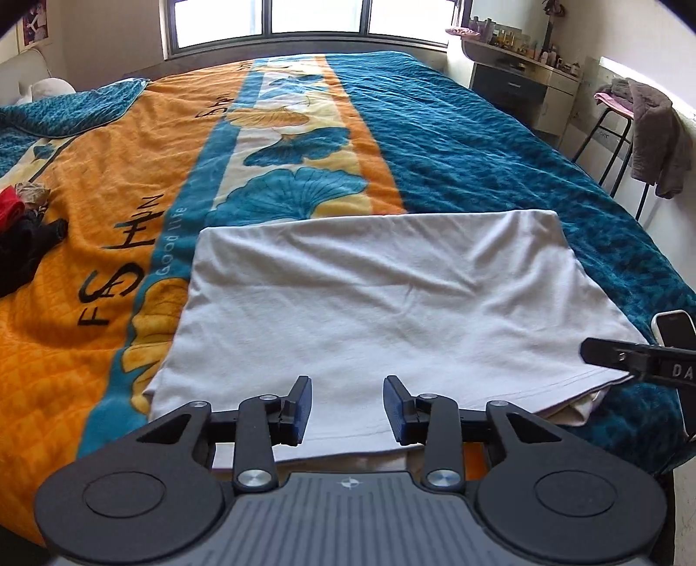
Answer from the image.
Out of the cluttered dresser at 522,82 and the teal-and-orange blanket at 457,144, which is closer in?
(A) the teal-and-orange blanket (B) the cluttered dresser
A
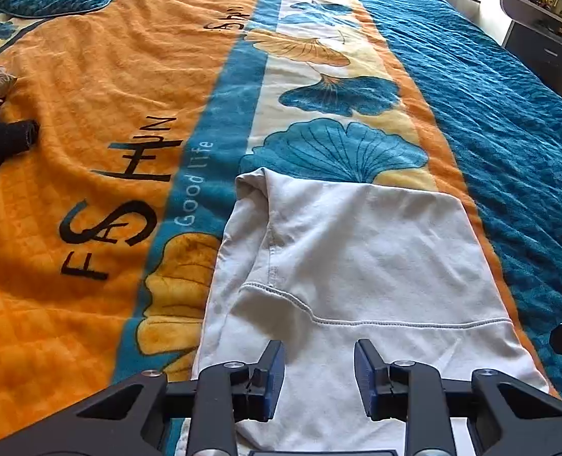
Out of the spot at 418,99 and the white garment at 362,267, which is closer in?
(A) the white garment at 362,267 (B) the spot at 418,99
A
